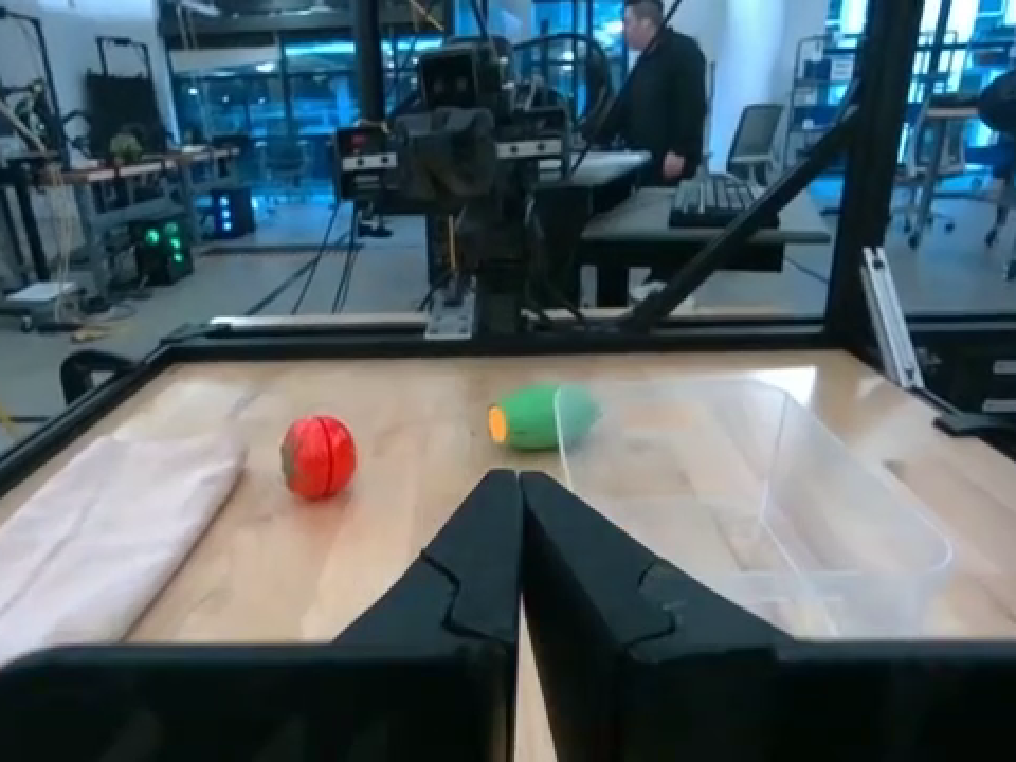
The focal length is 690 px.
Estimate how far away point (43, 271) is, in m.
4.01
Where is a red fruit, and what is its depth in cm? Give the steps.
Pixel: (316, 445)
Endpoints: (310, 417), (326, 496)
Size in pixels = √((326 - 310)² + (496 - 417)²) = 81 px
Real size ≈ 5.3 cm
Depth = focal length × real size / size in pixels = 690 × 5.3 / 81 = 45.1 cm
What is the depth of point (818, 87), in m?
4.86
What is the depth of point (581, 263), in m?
1.08
